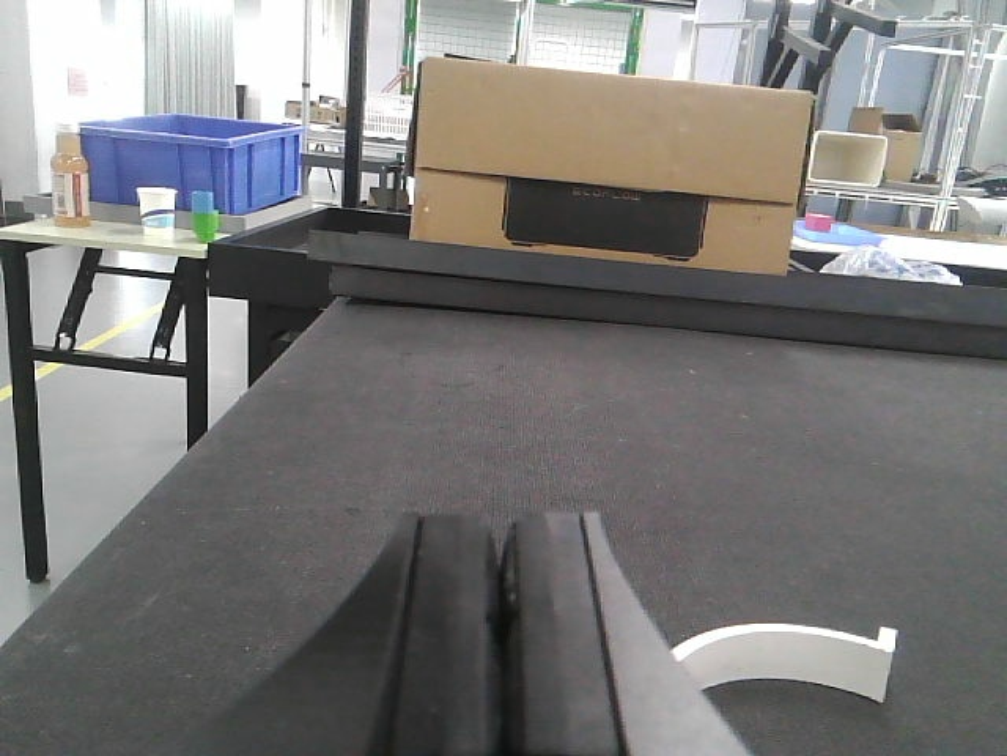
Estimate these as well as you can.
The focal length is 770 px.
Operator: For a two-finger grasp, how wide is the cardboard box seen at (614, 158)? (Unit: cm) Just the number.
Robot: 21.2
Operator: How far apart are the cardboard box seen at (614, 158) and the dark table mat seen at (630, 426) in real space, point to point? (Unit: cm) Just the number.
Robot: 39.1
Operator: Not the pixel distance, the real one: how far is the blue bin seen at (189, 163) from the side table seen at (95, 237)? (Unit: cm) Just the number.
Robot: 21.1
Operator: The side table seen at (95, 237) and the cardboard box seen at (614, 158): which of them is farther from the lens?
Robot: side table
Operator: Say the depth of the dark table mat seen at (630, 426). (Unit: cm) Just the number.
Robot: 63.5
